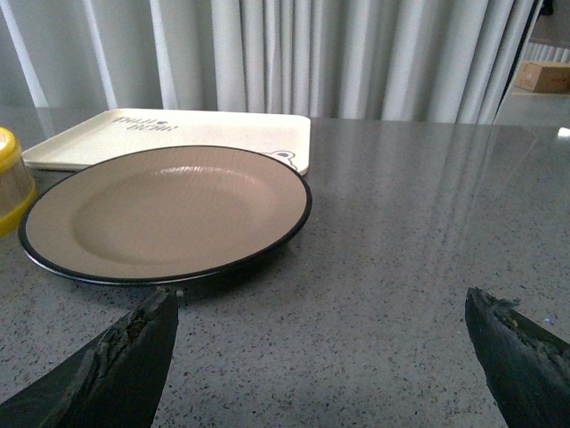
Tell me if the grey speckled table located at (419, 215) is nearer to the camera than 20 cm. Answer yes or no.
no

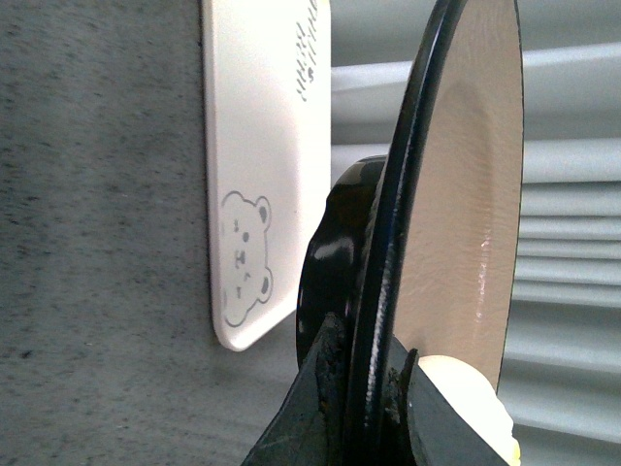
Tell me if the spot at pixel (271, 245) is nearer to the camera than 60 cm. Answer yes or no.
yes

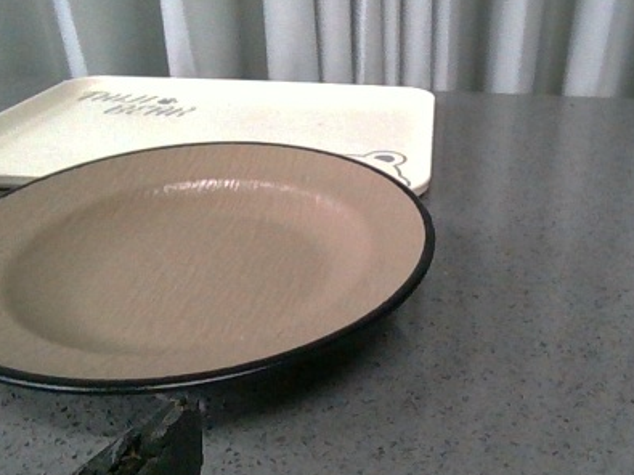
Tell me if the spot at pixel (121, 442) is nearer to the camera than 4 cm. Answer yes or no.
no

